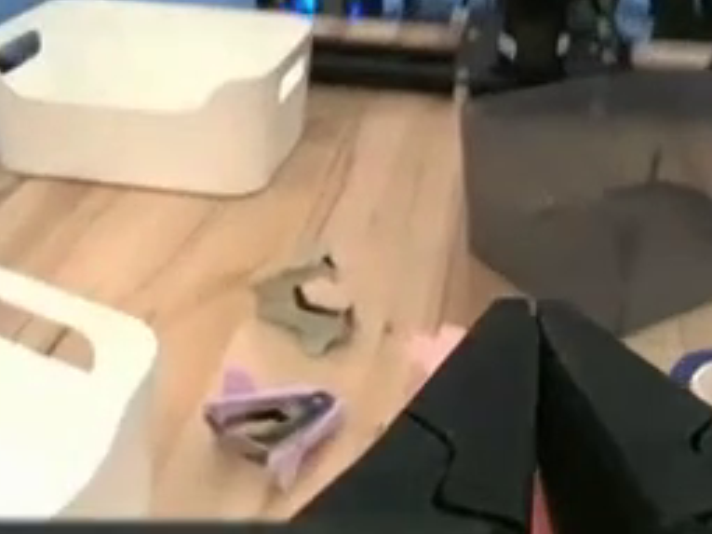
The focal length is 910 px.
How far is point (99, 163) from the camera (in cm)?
56.1
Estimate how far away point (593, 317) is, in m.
0.44
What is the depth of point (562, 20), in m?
0.71
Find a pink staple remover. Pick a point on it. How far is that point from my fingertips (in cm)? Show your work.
Where the fingertips would meet: pixel (537, 339), depth ≈ 11.0 cm
Pink staple remover: pixel (275, 423), depth ≈ 36.7 cm
Ahead = object depth − fingertip depth = 36.7 − 11.0 = 25.7 cm
Right of the fingertips ≈ -8.2 cm
Down from the fingertips ≈ 7.9 cm
Straight-line distance = √(ahead² + right² + down²) = √(25.7² + (-8.2)² + 7.9²) = 28.1 cm
